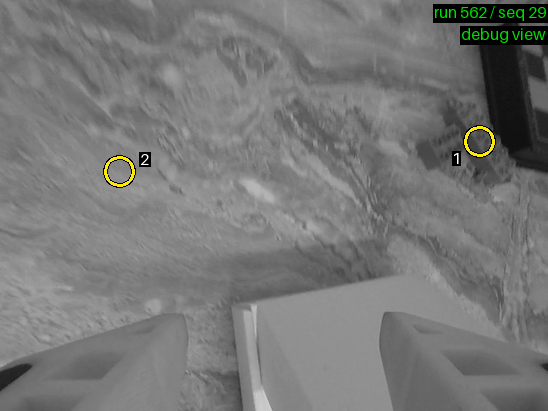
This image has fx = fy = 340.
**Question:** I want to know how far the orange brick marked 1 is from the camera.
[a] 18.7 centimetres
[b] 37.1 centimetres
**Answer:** b

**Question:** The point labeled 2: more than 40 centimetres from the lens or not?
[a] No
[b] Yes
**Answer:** a

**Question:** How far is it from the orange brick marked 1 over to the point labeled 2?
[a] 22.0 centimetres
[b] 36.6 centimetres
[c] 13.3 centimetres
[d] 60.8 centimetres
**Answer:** b

